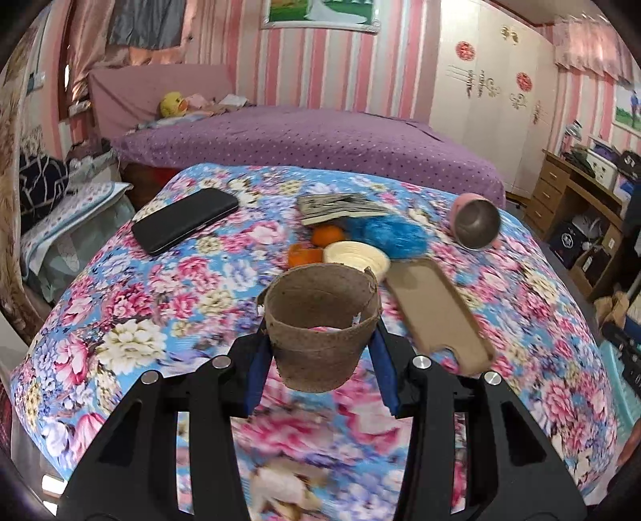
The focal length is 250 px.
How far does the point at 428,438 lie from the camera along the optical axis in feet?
0.139

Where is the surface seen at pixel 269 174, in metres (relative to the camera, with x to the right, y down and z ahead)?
(-0.093, -0.147, 0.431)

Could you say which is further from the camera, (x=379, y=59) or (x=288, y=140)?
(x=379, y=59)

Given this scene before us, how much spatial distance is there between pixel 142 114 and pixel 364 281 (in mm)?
1922

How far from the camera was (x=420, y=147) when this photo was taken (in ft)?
3.057

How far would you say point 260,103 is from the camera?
249.4 cm

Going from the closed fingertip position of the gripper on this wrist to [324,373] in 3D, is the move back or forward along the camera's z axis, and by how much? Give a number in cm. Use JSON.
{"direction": "back", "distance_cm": 2.8}

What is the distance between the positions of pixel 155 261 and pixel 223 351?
14.9cm

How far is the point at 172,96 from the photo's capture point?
1.302m

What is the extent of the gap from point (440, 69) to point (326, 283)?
2487mm

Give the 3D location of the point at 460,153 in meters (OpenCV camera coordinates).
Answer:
(0.689, -0.501, 1.003)

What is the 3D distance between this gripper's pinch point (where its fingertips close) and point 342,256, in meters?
0.120

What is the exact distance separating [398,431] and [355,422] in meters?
0.030

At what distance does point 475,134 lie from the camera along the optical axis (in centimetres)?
187.4

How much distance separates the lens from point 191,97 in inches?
62.51

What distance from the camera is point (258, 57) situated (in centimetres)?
213.0

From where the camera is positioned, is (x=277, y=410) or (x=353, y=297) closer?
(x=353, y=297)

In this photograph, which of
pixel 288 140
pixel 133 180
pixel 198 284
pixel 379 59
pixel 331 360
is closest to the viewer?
pixel 331 360

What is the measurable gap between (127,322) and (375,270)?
236 mm

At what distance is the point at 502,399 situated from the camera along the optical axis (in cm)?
4.8

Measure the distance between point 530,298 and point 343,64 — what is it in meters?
2.887

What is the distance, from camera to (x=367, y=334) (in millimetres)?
95

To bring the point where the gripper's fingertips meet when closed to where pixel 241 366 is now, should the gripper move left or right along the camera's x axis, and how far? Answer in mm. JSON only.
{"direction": "left", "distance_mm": 26}

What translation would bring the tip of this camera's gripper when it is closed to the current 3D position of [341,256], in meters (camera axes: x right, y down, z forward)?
(0.021, -0.033, 0.111)

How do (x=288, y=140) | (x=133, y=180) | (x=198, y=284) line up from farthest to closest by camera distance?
(x=133, y=180)
(x=288, y=140)
(x=198, y=284)

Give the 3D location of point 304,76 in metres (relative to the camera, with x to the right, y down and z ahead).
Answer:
(-0.174, -2.011, 2.267)

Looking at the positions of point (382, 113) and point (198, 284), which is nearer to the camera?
point (198, 284)
